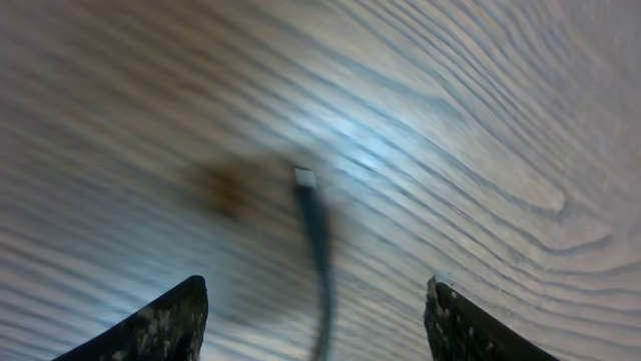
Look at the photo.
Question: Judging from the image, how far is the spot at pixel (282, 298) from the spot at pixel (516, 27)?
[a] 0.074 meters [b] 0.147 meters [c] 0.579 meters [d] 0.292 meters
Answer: [b] 0.147 meters

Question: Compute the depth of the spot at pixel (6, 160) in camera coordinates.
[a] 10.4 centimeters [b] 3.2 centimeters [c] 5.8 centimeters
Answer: [a] 10.4 centimeters

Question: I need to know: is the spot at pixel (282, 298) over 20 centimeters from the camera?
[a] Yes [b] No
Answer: [b] No

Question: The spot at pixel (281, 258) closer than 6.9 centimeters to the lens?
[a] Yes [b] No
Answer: [b] No

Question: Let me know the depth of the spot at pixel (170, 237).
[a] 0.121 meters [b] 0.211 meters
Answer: [a] 0.121 meters

